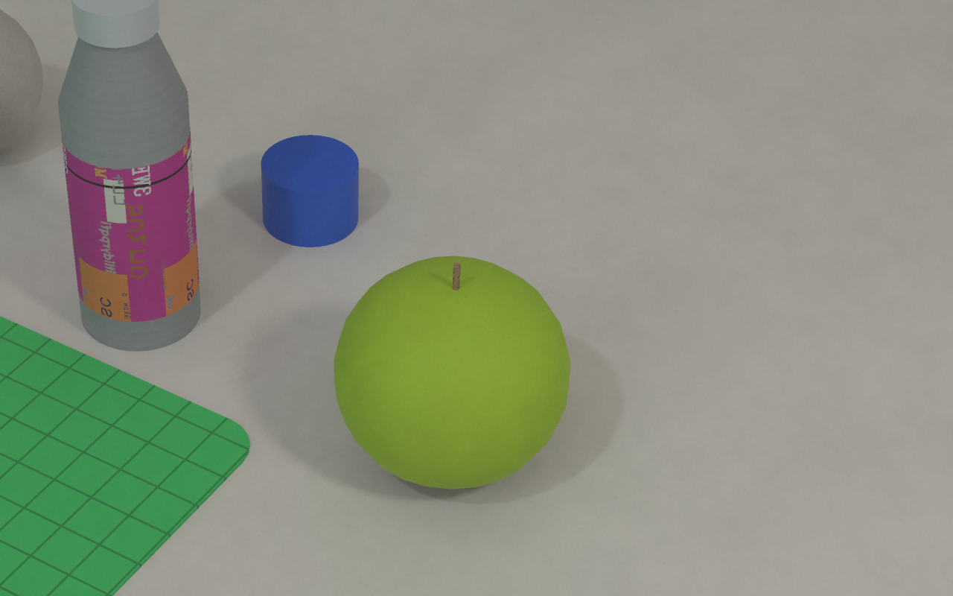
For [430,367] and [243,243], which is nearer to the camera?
[430,367]

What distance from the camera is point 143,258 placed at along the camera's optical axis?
29.65 inches

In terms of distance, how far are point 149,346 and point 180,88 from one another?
0.108m

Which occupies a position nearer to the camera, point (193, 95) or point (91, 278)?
point (91, 278)

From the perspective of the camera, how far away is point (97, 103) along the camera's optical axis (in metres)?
0.713

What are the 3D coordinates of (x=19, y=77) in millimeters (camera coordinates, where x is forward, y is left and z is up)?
(841, 189, 91)

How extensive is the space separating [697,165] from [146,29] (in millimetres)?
283

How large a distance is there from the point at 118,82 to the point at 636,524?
0.240 metres

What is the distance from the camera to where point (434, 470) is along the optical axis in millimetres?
696

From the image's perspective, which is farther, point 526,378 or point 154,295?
point 154,295

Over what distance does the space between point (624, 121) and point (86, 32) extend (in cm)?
29.2

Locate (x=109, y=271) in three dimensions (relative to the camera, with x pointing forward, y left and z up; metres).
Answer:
(0.757, 0.136, 0.010)

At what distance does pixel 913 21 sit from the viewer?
989mm

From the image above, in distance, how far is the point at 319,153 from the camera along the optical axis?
0.837 metres

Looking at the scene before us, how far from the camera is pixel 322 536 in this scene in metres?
0.710

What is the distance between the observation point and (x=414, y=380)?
0.682m

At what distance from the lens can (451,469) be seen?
69.5 centimetres
